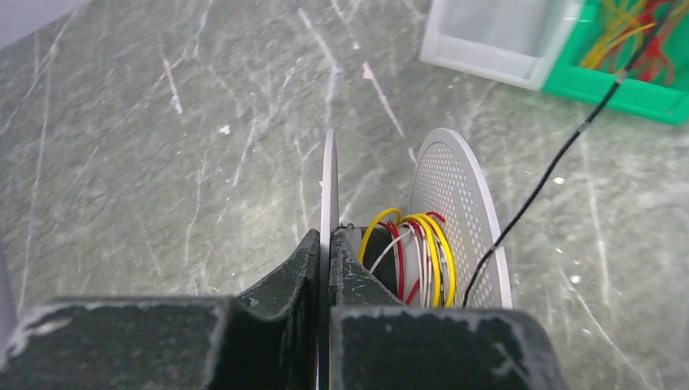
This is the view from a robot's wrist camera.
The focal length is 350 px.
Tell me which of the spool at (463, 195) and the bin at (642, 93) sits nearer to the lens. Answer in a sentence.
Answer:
Of the two, the spool at (463, 195) and the bin at (642, 93), the one nearest the camera is the spool.
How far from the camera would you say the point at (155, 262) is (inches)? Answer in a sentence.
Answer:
The camera is separated from the point at (155, 262) by 15.7 inches.
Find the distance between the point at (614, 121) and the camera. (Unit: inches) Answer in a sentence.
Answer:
Seen from the camera, the point at (614, 121) lies at a depth of 13.5 inches.
